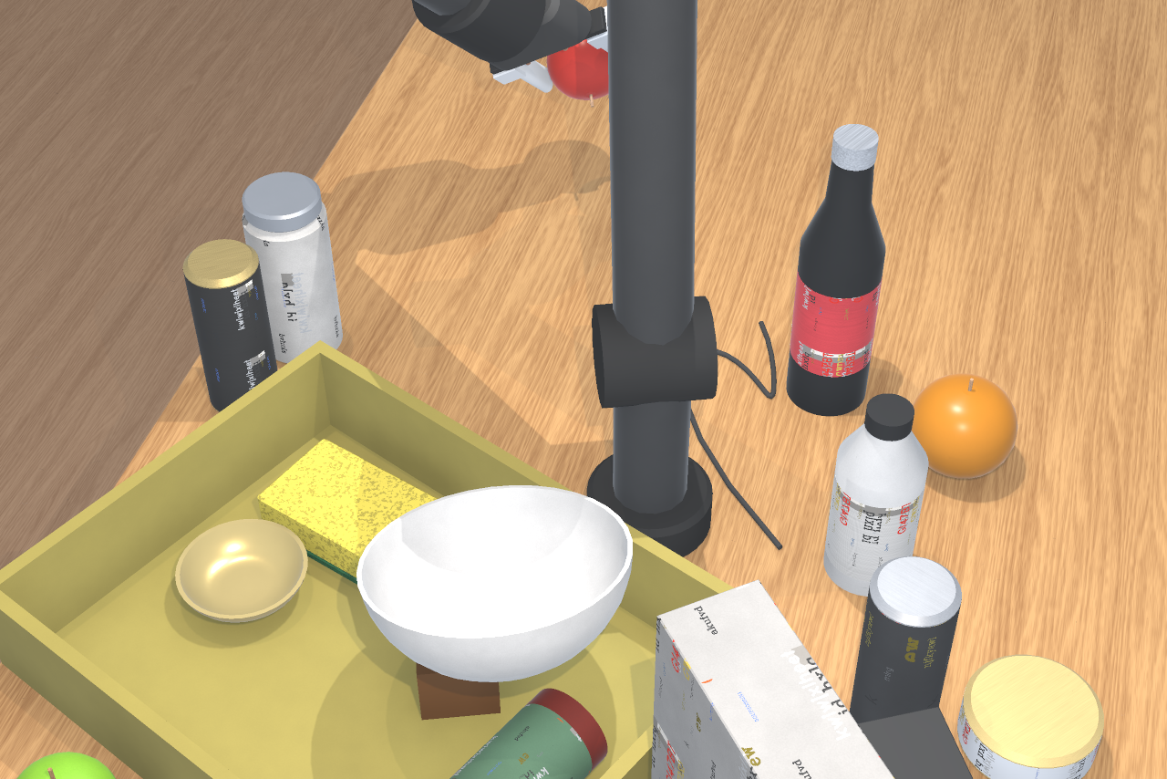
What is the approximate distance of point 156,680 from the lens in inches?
44.95

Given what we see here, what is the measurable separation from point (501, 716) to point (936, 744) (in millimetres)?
279

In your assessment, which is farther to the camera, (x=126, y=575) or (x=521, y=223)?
(x=521, y=223)

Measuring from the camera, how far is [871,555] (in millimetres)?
1165

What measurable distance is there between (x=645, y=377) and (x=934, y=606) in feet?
0.748

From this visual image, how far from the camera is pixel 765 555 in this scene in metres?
1.220

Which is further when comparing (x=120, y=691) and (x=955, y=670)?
(x=955, y=670)

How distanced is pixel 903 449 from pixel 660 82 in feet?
0.947

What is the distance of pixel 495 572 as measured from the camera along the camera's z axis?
113.5 cm

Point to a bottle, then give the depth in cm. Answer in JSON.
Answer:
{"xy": [875, 494], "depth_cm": 112.6}

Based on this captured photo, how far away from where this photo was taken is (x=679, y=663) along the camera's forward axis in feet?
2.932

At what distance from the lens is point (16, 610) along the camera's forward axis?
3.583 ft

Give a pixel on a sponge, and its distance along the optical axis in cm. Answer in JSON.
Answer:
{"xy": [337, 504], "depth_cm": 120.5}

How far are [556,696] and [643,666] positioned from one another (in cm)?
10.1

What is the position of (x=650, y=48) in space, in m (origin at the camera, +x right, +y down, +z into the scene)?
(0.037, -0.190, 0.991)

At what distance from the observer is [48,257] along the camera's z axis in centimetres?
258.4

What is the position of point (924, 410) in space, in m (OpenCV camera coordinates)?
(0.239, 0.015, 1.242)

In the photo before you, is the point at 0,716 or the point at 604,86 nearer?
the point at 0,716

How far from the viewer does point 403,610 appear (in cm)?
109.3
